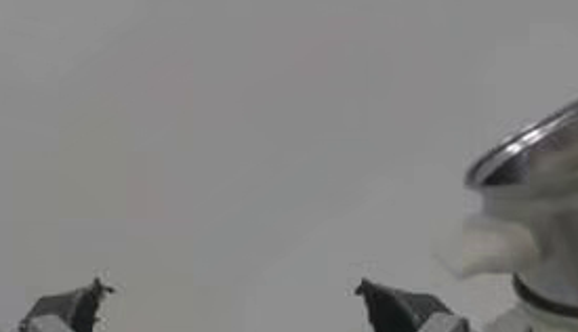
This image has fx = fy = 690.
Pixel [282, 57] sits 69 cm from the camera.
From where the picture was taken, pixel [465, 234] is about 40 cm away.
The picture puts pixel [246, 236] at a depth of 70 cm.
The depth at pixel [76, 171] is 68 cm.
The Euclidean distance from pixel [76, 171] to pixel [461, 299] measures 41 cm.
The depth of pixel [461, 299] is 72 cm.
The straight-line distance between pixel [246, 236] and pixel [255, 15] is 22 cm.
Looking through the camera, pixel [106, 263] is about 69 cm away.
